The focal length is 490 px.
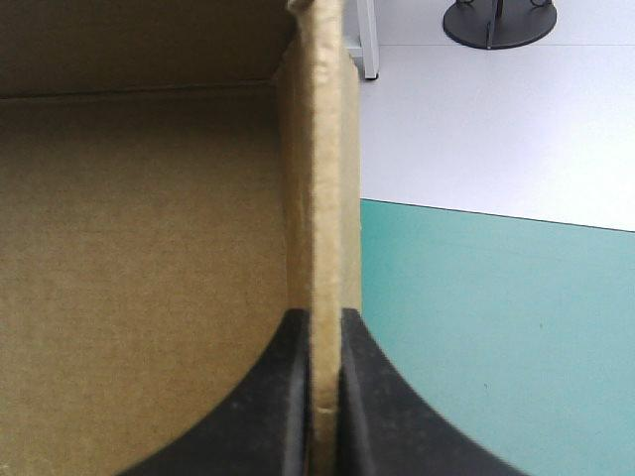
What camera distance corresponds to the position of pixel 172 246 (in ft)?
0.724

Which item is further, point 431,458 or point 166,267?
point 166,267

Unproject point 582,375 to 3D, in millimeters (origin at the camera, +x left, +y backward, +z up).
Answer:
(-262, -486, -158)

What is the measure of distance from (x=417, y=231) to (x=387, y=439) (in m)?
0.601

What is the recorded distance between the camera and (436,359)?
1.711 ft

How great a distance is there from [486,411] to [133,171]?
1.356ft

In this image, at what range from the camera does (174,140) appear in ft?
0.714

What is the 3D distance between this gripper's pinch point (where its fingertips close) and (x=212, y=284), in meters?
0.110

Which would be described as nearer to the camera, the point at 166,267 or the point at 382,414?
the point at 382,414

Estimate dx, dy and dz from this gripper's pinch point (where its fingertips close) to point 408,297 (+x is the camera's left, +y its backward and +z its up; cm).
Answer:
(-10.8, -46.2, -6.6)

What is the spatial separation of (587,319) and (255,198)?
45.5 centimetres

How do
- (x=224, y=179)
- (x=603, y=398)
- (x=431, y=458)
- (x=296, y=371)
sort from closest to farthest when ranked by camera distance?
(x=431, y=458)
(x=296, y=371)
(x=224, y=179)
(x=603, y=398)

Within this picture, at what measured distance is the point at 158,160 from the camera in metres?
0.219

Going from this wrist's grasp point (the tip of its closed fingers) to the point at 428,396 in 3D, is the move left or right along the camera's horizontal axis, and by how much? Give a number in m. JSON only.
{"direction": "right", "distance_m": 0.111}

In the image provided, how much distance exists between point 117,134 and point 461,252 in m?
0.484

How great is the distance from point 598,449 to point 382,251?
30.8 cm

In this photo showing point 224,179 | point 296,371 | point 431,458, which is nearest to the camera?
point 431,458

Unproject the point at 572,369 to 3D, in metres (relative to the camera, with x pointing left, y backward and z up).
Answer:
(-0.255, -0.491, -0.154)

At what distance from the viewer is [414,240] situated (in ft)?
2.120

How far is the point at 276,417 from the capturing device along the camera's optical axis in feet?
0.240

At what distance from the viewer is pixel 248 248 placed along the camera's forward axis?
0.717ft

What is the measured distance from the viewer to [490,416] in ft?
1.553

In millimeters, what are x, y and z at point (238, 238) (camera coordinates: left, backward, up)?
(35, -219, -11)

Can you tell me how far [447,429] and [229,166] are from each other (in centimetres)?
16.4

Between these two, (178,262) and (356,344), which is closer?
(356,344)

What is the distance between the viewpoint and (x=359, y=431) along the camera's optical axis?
71 millimetres

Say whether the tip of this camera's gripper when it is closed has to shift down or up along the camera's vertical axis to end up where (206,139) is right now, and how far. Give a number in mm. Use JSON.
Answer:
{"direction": "up", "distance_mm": 66}
